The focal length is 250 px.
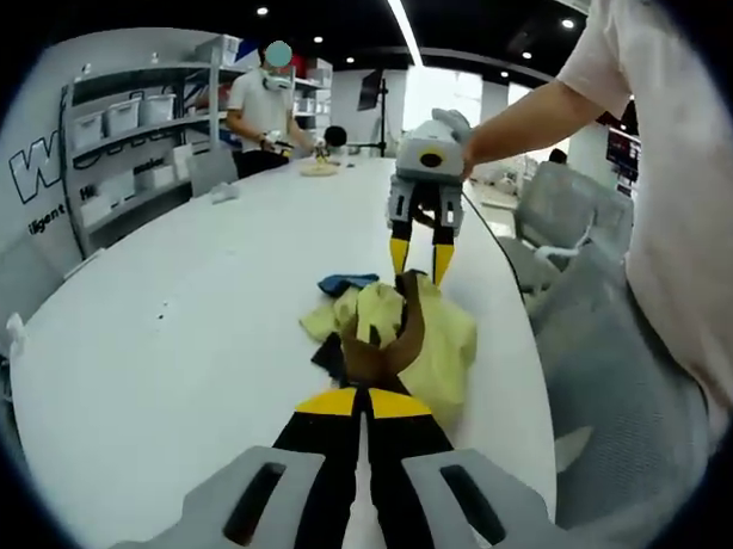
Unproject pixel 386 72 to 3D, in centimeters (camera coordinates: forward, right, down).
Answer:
(453.0, 44.9, -474.8)

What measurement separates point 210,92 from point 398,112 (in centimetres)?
450.1

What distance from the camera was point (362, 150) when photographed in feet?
6.292

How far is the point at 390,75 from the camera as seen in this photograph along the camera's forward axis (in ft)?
14.950

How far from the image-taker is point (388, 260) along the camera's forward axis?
1.634ft

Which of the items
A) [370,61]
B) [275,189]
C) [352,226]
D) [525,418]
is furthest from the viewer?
[370,61]

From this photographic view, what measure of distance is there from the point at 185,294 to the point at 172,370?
175mm

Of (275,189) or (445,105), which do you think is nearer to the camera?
(275,189)

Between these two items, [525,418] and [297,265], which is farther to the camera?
[297,265]

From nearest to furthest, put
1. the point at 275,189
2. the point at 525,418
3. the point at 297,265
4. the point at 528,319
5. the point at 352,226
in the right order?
the point at 525,418 → the point at 528,319 → the point at 297,265 → the point at 352,226 → the point at 275,189

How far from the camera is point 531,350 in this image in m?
0.304

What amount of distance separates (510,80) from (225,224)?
21.836 ft

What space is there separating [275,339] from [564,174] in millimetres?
1488

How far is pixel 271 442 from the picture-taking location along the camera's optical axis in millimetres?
197

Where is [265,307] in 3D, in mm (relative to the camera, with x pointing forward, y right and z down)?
(365, -155, 50)

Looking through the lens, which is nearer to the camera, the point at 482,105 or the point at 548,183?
the point at 548,183

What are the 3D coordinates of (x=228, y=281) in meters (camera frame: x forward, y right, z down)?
(0.416, -0.253, 0.012)

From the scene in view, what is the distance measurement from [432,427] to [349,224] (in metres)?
0.603

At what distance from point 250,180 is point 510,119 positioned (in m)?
1.206

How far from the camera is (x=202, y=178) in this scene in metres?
1.633

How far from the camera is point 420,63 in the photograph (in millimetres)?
3955

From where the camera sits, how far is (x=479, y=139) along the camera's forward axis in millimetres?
309

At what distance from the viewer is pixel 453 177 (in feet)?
0.853
